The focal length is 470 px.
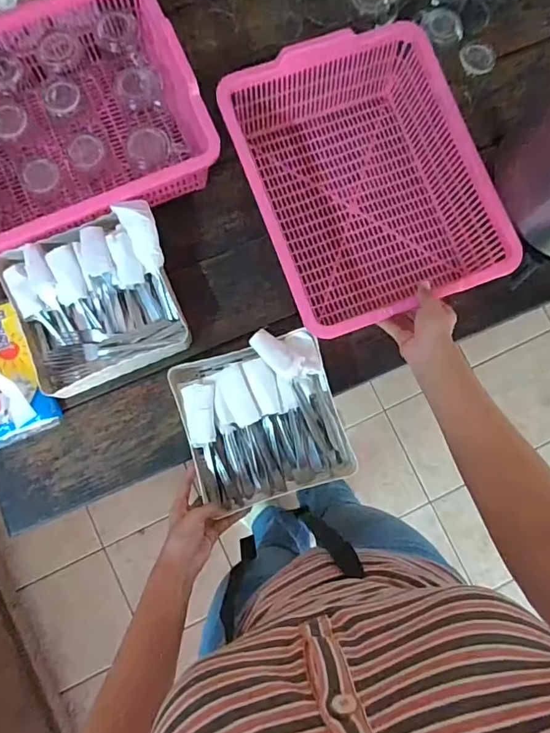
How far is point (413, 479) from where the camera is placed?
52.01 inches

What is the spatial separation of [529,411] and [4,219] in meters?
1.41

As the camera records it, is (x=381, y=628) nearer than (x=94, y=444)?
Yes

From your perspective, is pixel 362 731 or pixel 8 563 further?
pixel 8 563

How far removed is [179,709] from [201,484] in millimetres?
403

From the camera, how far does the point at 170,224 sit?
0.72 meters

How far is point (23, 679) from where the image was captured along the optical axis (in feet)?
3.48

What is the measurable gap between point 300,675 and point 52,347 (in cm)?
57.9

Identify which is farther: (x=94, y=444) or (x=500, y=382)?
(x=500, y=382)

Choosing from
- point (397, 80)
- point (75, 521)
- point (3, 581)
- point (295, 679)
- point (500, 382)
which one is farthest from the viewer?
point (500, 382)

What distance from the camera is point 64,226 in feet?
2.19

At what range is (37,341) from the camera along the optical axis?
2.198 ft

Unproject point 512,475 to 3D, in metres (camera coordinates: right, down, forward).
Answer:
(0.214, 0.098, 0.424)

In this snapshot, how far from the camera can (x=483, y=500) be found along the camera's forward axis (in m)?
0.44

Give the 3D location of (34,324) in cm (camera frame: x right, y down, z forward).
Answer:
(-33.4, -5.8, 66.5)

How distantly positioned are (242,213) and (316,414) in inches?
13.04

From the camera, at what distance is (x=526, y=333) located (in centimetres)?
141.0

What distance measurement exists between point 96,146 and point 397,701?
0.70 metres

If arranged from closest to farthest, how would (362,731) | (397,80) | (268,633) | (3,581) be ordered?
(362,731)
(268,633)
(397,80)
(3,581)

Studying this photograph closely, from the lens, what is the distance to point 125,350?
679 millimetres

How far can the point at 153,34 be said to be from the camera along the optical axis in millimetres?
686

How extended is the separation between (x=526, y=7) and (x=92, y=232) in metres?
0.81

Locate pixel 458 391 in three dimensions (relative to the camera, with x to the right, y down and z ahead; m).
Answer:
(0.189, 0.026, 0.487)
